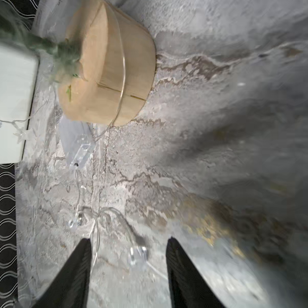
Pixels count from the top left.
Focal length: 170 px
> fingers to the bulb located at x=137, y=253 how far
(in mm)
74 mm
